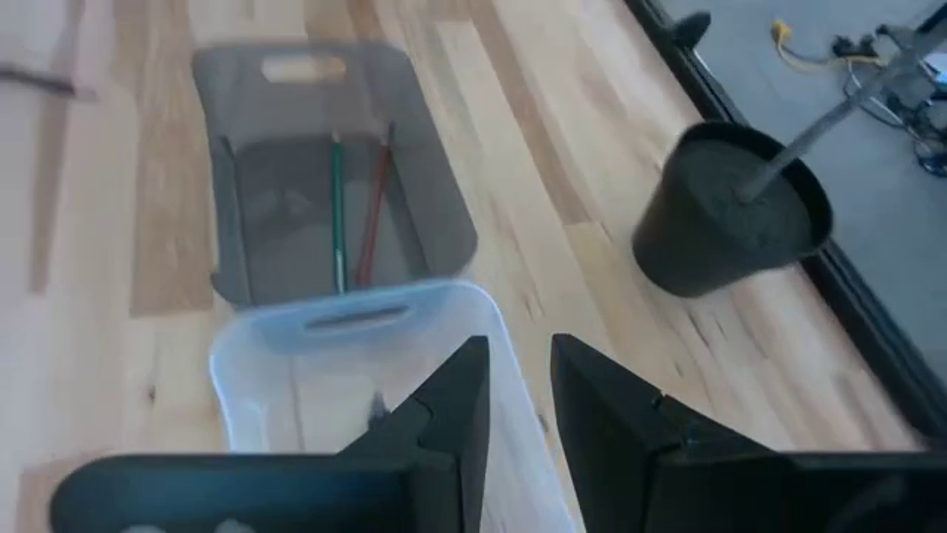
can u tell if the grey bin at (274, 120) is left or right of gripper left
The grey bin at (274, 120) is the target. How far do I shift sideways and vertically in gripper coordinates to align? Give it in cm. 16.5 cm to the left, 3.3 cm up
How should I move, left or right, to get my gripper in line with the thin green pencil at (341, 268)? left
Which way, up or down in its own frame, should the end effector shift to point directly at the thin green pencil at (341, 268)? down
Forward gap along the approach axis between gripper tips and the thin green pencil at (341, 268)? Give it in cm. 21.5 cm
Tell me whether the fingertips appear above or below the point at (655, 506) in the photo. above
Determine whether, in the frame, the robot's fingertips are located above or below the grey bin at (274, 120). below
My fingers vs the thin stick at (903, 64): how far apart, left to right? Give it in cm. 21.5 cm to the right
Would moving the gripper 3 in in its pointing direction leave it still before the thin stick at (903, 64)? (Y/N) Y
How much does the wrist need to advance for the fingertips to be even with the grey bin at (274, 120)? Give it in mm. 287 mm
